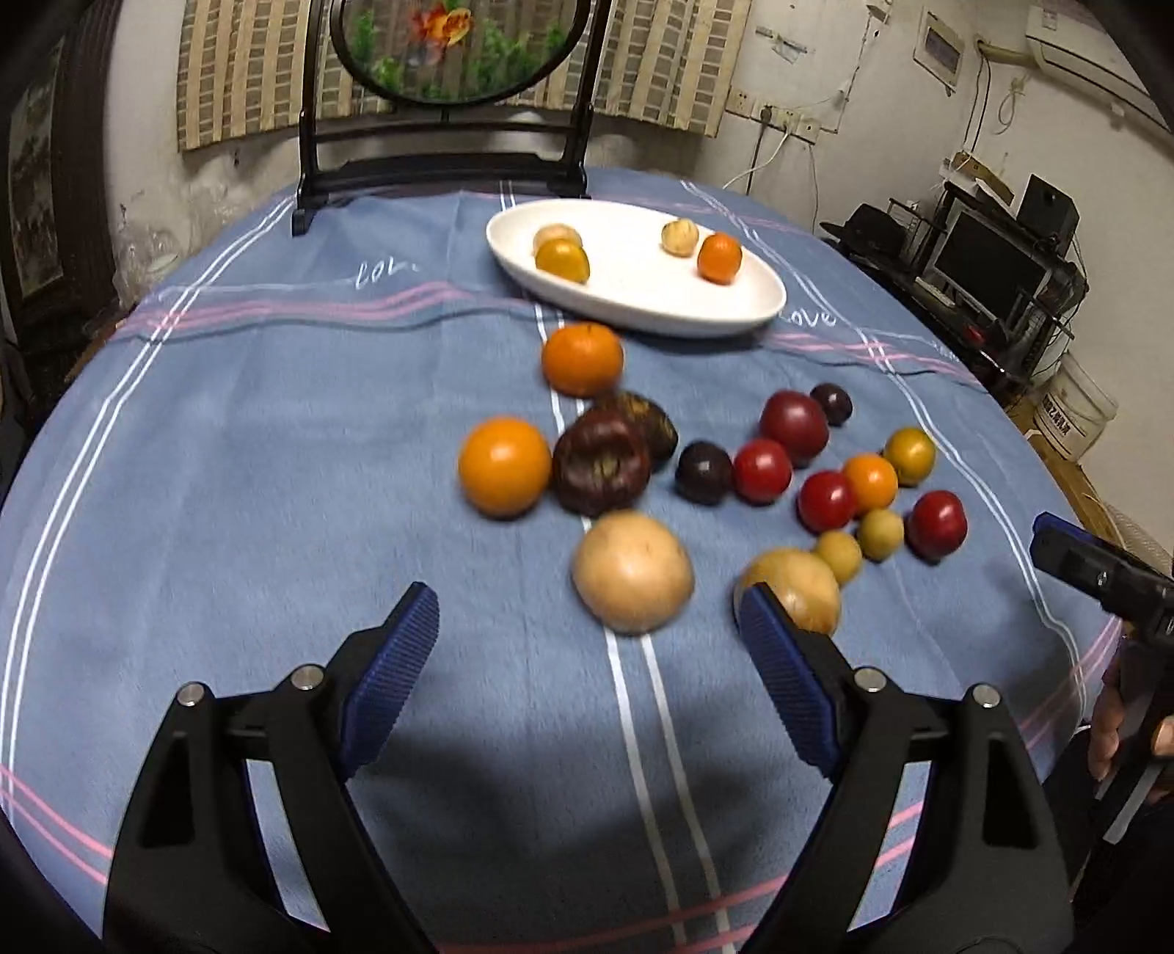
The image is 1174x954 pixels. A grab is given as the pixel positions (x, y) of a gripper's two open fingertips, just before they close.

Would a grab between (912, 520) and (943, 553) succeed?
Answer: No

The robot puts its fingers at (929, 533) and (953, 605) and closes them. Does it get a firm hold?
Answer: No

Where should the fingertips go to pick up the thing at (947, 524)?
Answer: [[898, 507], [955, 565]]

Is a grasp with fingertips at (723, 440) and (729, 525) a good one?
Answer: Yes

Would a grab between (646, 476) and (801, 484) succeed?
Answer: No

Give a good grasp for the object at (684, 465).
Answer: [[715, 429], [755, 541]]

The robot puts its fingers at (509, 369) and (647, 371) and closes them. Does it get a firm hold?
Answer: Yes

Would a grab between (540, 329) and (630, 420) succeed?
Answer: No

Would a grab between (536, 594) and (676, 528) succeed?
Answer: Yes

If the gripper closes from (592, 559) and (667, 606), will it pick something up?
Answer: No

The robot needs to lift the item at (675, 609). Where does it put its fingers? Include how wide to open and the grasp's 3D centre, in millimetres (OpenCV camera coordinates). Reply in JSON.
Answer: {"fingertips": [[551, 542], [708, 621]], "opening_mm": 66, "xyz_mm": [16, 44, 163]}

